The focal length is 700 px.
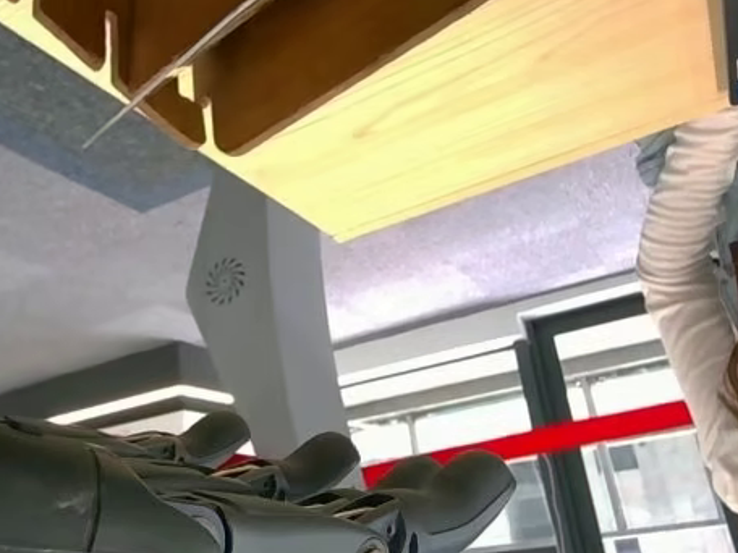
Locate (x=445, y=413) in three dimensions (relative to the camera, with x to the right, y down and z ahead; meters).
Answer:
(0.430, 0.783, 4.034)

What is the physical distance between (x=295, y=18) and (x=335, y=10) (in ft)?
0.048

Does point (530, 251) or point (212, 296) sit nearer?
point (212, 296)

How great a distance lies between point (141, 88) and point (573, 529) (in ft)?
10.769

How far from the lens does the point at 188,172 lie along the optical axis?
6.214 ft

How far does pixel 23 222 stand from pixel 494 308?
222.6 centimetres

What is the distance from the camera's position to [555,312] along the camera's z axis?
3.443 m

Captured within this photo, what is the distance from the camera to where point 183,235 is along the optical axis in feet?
7.386

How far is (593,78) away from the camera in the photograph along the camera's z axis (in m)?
0.444

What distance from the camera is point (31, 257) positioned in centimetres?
226.3

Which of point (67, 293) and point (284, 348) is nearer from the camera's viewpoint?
point (284, 348)

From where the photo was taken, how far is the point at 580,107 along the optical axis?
1.555 ft

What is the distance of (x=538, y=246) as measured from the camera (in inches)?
110.37

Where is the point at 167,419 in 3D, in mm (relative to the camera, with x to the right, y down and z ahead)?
(-905, 641, 3053)

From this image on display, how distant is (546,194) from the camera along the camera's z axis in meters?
2.397

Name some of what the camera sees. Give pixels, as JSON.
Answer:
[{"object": "thin pale card", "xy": [219, 29]}]

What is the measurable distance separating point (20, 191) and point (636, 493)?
2.869 meters

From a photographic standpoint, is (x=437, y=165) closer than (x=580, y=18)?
No
